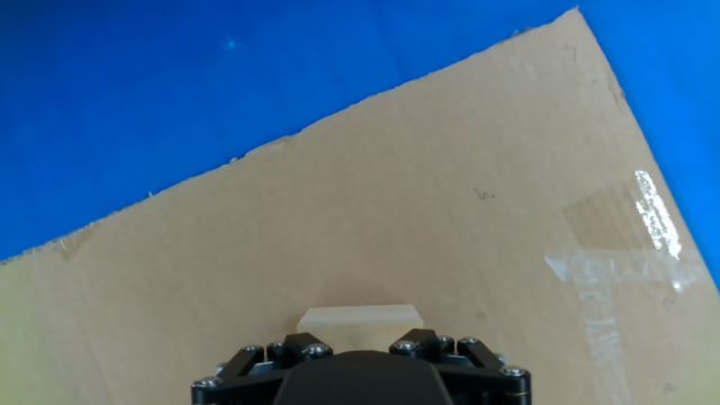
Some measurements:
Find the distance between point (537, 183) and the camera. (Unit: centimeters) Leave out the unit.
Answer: 30.8
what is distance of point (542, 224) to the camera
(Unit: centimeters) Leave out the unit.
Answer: 30.7
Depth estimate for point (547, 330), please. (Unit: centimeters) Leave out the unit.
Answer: 30.2
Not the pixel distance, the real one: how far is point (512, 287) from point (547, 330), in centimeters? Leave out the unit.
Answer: 3.2
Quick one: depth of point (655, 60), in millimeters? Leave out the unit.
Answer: 319
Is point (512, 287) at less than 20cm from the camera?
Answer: No
